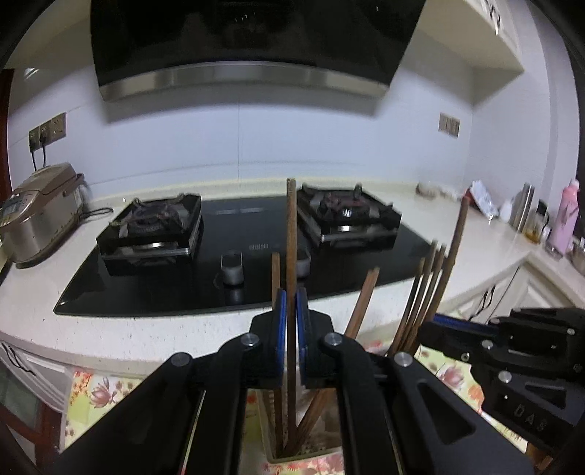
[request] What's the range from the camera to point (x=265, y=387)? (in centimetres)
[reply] 6.8 cm.
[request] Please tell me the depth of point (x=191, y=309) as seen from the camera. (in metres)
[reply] That's 0.277 m.
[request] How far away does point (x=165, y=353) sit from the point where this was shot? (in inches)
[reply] Point (x=165, y=353) sits about 8.4 in away.
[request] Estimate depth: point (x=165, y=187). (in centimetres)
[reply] It's 66.0 cm away.
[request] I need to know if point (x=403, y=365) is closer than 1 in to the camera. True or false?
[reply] false
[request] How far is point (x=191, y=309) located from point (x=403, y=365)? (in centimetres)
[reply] About 28.4 cm, straight-line.
